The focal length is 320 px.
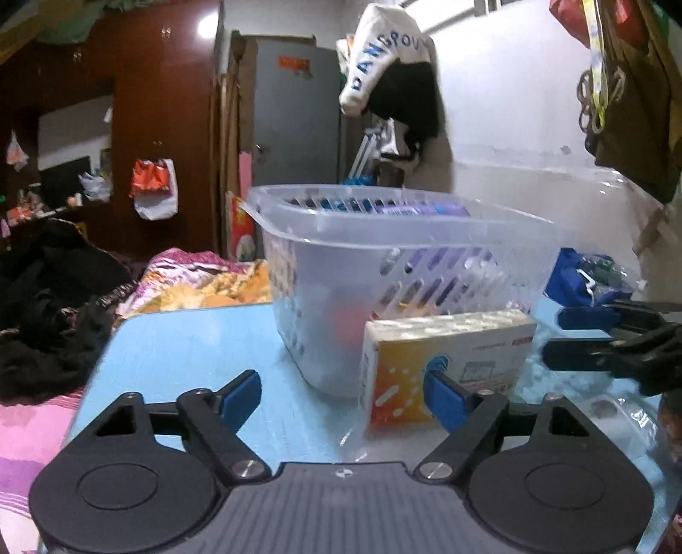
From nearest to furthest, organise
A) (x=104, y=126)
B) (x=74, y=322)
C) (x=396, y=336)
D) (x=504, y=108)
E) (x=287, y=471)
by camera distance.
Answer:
1. (x=287, y=471)
2. (x=396, y=336)
3. (x=74, y=322)
4. (x=504, y=108)
5. (x=104, y=126)

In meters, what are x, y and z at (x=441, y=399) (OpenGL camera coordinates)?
(0.038, -0.037, -0.113)

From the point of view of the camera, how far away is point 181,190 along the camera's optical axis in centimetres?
201.9

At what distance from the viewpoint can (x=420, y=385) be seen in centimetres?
18.1

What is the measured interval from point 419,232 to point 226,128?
2.657 metres

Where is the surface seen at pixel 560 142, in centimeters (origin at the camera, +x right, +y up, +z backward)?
(67.0, 48.8, -70.6)

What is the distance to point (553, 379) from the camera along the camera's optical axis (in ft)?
0.798

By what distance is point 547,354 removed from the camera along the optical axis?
0.509 feet

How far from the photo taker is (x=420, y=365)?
0.174 m

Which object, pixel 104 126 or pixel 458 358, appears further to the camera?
pixel 104 126

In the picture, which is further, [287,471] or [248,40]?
[248,40]

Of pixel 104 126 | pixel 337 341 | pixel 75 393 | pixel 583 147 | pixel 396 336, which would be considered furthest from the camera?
pixel 104 126

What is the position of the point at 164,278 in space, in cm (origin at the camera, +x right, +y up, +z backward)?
(-62.7, 8.3, -100.5)

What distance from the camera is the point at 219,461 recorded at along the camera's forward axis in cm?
6.2

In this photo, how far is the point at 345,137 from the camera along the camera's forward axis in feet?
8.354

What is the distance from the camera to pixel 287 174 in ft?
8.282

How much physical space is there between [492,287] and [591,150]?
57.1 centimetres

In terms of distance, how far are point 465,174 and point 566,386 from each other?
115.2 cm

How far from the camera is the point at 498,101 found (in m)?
0.898

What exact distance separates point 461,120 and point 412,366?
52.02 inches

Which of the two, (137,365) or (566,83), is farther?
(566,83)

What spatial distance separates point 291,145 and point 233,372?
2.612m

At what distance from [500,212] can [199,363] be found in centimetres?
35.8
